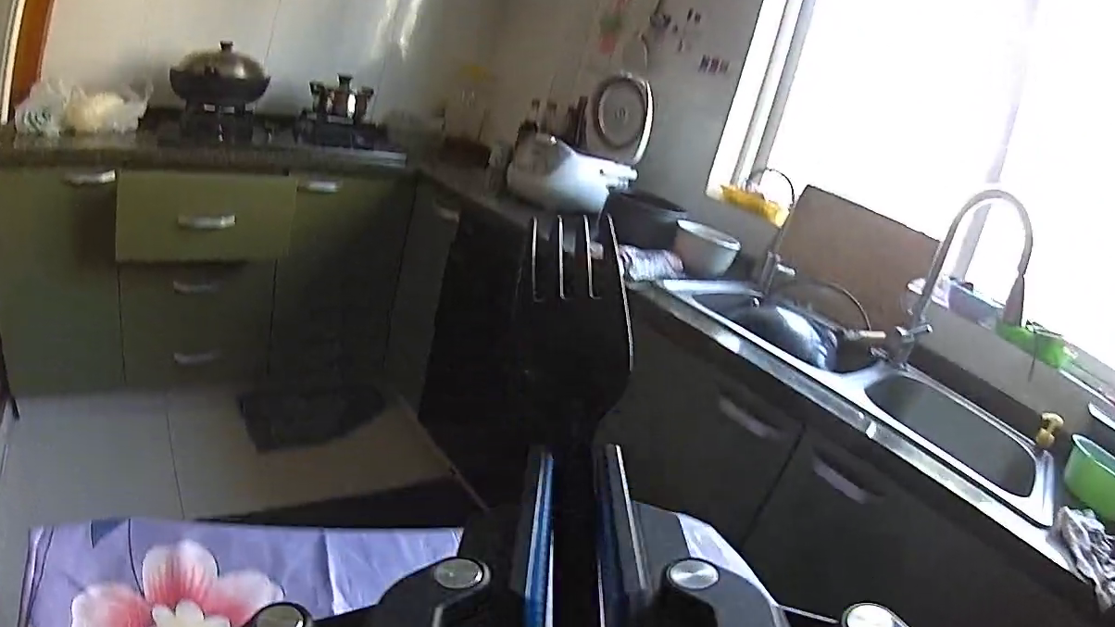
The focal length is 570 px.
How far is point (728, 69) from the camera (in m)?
1.452
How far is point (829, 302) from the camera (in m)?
1.163
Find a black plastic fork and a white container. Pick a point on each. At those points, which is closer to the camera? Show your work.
Black plastic fork: at (573, 331), depth ≈ 12.3 cm
White container: at (707, 251), depth ≈ 120.5 cm
Comparison: 12.3 < 120.5
Closer: black plastic fork
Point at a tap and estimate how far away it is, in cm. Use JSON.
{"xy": [902, 339], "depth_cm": 96.8}
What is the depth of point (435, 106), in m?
2.087
